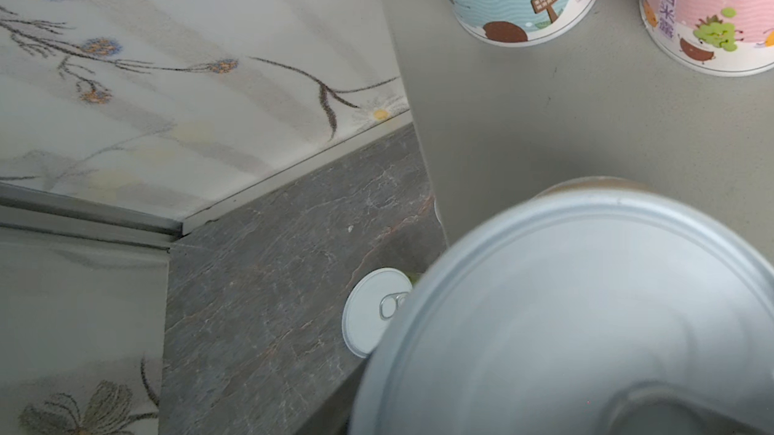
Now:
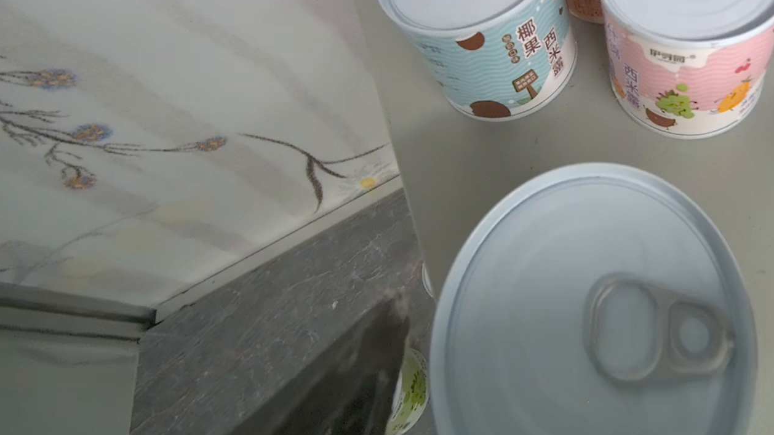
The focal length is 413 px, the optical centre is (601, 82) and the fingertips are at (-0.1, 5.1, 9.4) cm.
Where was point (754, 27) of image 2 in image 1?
out of view
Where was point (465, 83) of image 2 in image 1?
[478, 0]
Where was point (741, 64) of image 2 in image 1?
out of view
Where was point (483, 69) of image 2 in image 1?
out of view
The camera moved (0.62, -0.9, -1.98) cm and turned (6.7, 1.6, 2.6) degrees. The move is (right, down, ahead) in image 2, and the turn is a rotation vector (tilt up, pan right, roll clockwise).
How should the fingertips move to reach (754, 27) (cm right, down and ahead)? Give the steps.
In image 1: out of view, so can't triangulate
Depth: about 13.8 cm
Right of the camera = (x - centre x) * depth / focal length = (754 - 601) * 13.8 / 413 = 5.1 cm
Down from the camera = (y - centre y) * depth / focal length = (27 - 82) * 13.8 / 413 = -1.8 cm
From the fingertips = (right, down, depth) - fingertips = (5.1, -1.8, 13.8) - (-0.1, 5.1, 9.4) = (5.2, -6.9, 4.4) cm
If I closed now, would that point be between the fingertips? no
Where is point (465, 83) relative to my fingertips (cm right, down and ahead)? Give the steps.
In image 1: (478, 0)
Lens distortion: small, but non-square pixels can throw off triangulation
Depth: about 17.9 cm
Right of the camera = (x - centre x) * depth / focal length = (465 - 601) * 17.9 / 413 = -5.9 cm
Down from the camera = (y - centre y) * depth / focal length = (83 - 82) * 17.9 / 413 = 0.0 cm
From the fingertips = (right, down, depth) - fingertips = (-5.9, 0.0, 17.9) - (-0.1, 5.1, 9.4) = (-5.8, -5.1, 8.5) cm
If I closed now, would that point be between the fingertips? no
